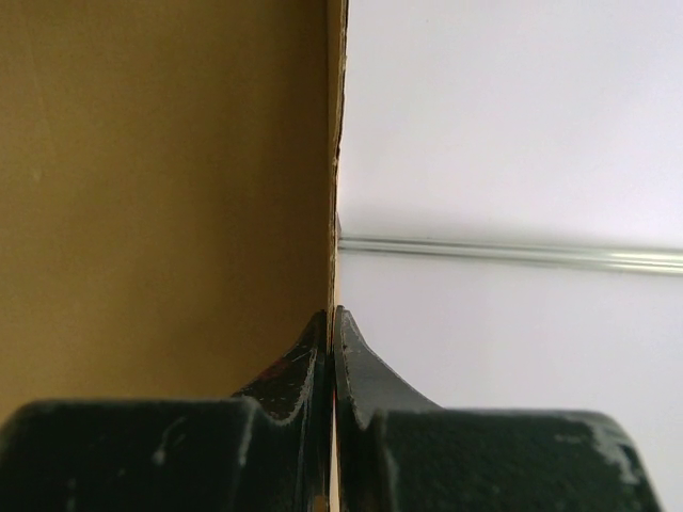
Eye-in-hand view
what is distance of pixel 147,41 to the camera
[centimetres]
15.7 centimetres
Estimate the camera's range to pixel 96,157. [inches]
6.5 inches
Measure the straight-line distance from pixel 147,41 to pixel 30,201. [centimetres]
8.0 centimetres
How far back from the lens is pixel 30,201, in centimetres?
16.7 centimetres
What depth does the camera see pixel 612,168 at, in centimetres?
63.4 centimetres
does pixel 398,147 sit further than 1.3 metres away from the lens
nope
